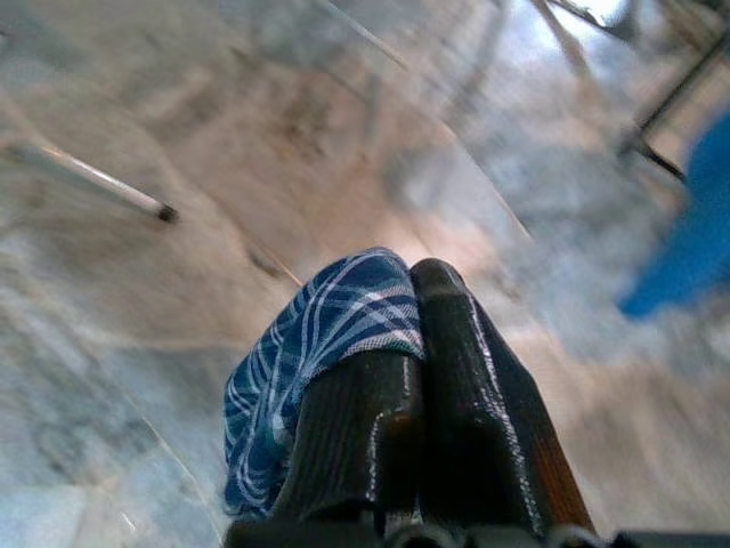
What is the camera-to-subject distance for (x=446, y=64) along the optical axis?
1081 millimetres

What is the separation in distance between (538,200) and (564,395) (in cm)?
39.1

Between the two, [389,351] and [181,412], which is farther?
[181,412]

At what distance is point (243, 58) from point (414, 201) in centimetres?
49.0

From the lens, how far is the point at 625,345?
83.8 cm

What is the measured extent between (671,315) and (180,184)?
0.955 meters

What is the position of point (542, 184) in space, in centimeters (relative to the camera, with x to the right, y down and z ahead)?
(37.0, -17.8, 96.4)

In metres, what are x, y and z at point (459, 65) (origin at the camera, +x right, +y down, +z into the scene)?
(0.221, -0.481, 1.087)

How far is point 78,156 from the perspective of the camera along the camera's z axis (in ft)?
2.779

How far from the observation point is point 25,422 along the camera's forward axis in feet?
2.146

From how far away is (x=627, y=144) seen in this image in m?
1.001

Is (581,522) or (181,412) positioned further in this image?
(181,412)

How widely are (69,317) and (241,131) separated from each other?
1.481ft

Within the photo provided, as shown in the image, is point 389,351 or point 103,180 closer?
point 389,351

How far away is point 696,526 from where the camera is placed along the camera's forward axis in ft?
2.394

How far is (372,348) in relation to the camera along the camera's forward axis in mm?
61

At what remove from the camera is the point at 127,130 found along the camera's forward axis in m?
0.876
